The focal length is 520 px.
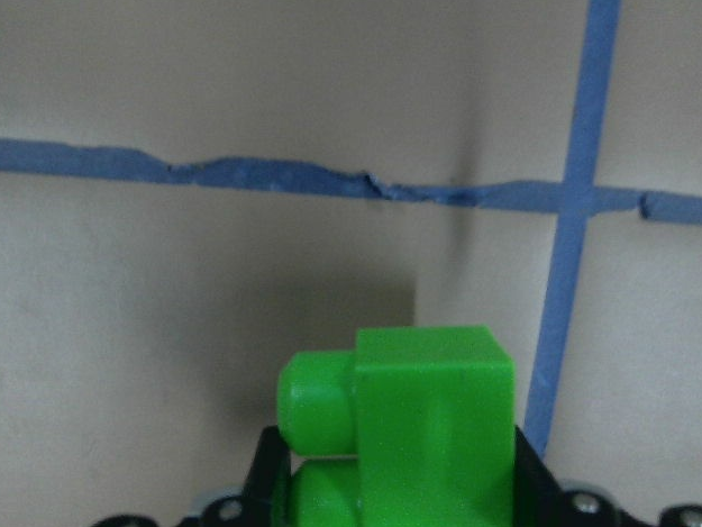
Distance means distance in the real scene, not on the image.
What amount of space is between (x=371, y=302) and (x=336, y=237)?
0.082ft

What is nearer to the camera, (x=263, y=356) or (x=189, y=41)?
(x=189, y=41)

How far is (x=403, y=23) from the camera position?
157mm

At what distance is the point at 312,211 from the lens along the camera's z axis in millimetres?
168

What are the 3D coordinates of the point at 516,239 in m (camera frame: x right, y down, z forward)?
(0.054, -0.008, 0.172)

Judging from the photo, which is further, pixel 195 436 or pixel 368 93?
pixel 195 436

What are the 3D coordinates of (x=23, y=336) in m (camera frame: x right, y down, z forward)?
(-0.111, 0.025, 0.176)

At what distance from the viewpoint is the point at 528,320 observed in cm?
17.8

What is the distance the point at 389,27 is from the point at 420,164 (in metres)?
0.042

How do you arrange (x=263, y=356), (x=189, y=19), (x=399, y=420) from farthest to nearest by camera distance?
(x=263, y=356)
(x=189, y=19)
(x=399, y=420)

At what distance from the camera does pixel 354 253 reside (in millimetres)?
171

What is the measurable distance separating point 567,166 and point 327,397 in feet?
0.344

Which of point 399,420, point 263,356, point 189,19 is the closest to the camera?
point 399,420

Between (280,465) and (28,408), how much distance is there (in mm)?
107

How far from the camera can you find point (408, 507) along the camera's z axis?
0.128 m

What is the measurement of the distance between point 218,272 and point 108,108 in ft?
0.199

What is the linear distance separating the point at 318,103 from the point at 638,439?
16.3 centimetres

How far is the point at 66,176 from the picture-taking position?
16.5 centimetres

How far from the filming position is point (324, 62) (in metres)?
0.159

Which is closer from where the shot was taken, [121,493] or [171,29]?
[171,29]

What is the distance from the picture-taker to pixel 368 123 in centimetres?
16.3

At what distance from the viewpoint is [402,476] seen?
12.7 cm

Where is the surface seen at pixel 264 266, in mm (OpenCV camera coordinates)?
(-28, 1, 172)
